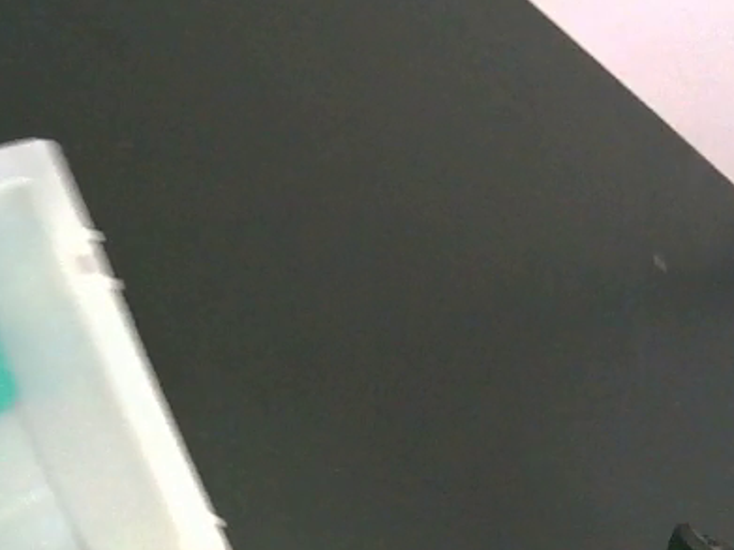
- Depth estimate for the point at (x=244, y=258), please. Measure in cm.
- 32.5 cm
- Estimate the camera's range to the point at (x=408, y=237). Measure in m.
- 0.404 m
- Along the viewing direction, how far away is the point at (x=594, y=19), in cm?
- 58.9 cm
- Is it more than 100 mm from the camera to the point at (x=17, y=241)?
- Yes
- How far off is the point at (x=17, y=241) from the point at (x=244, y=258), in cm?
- 13.0 cm
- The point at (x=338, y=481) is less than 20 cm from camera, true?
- No
